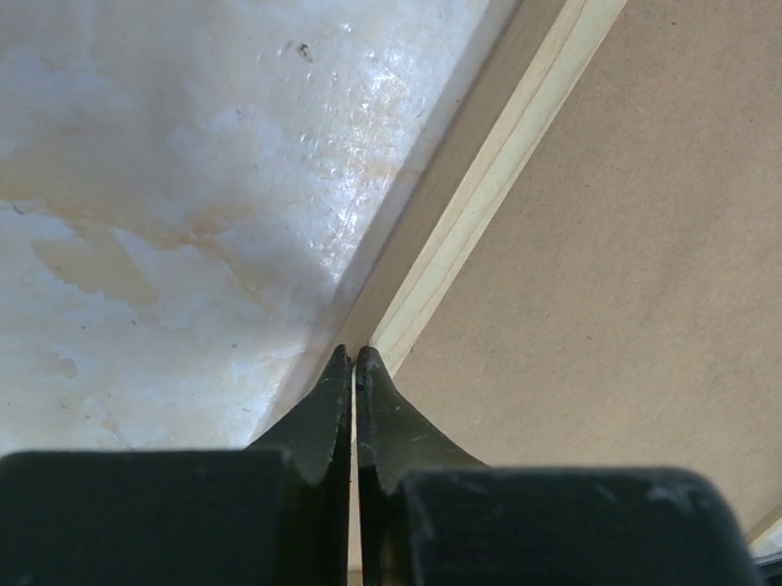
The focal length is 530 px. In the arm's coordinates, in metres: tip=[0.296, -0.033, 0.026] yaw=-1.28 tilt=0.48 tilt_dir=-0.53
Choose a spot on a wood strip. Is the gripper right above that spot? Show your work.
Wood strip: pixel (555, 31)
Spot straight below the gripper: (341, 334)
Gap right in the image ≈ 0.048 m
Gap up in the image ≈ 0.083 m
Image right, in the arm's axes = (cos(yaw), sin(yaw)) = (cos(-1.28), sin(-1.28)) = (0.287, -0.958)
Image up, in the arm's axes = (-sin(yaw), cos(yaw)) = (0.958, 0.287)
Move = gap right × image right + gap up × image up = 0.048 × (0.287, -0.958) + 0.083 × (0.958, 0.287) = (0.093, -0.022) m
Goal = tip + move = (0.296, -0.033) + (0.093, -0.022) = (0.389, -0.055) m
Distance to move = √(0.093² + (-0.022)²) = 0.096 m
Lined up (within 0.02 m)? 0.096 ≥ 0.02, so no
